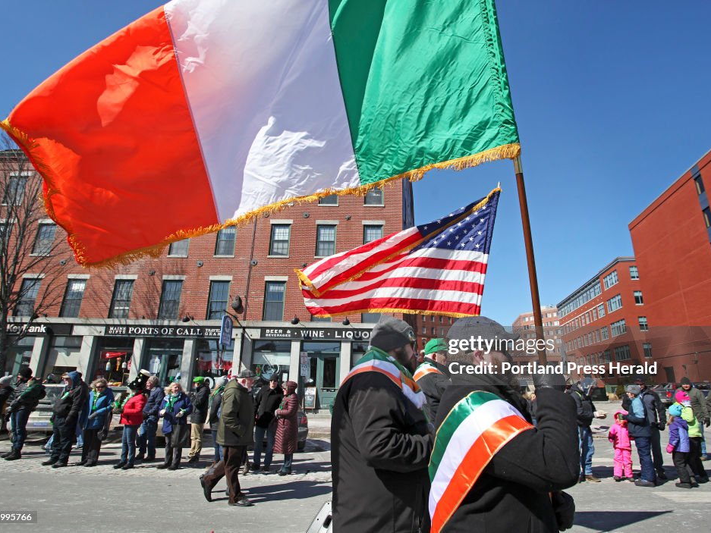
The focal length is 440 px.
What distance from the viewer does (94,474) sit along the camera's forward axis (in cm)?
824

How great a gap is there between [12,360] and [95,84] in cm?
2574

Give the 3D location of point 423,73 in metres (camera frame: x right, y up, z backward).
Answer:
(0.59, 1.70, -3.83)

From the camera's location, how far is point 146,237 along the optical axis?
3527 millimetres

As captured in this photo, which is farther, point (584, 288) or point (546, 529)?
point (584, 288)

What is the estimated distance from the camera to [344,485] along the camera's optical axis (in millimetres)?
2552

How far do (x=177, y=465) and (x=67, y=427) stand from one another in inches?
93.4

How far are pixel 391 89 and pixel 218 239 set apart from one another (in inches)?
841

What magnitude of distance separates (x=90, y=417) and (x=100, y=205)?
25.0ft

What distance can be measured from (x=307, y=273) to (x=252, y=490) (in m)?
4.89

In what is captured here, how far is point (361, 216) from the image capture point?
23.2 m

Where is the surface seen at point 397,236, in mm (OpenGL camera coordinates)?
(454, 320, -4733)

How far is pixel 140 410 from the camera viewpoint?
946 cm

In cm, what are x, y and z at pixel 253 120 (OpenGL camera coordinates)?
(-89, 128, -386)

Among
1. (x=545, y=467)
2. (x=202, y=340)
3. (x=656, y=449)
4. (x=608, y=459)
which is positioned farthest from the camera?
(x=202, y=340)

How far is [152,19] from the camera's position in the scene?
3.61 meters

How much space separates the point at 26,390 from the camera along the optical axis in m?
9.76

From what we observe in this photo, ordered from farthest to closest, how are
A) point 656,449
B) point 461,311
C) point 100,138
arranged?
point 656,449 > point 461,311 > point 100,138

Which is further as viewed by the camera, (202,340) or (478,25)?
(202,340)

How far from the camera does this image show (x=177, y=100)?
364 cm

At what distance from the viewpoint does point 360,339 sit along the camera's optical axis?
2134 centimetres

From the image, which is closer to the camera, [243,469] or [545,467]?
[545,467]

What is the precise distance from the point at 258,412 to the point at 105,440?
19.0ft
